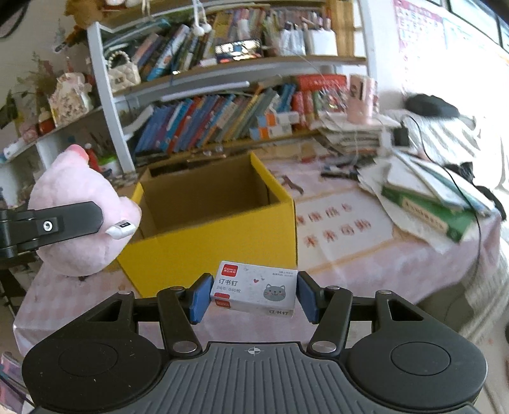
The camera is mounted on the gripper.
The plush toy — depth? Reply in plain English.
About 11.0 centimeters from the camera.
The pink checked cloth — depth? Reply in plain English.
About 38.7 centimeters from the camera.
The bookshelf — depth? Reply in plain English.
About 76.2 centimeters from the camera.
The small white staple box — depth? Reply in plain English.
About 12.6 centimeters from the camera.
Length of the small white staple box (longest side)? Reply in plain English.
4.5 centimeters end to end.
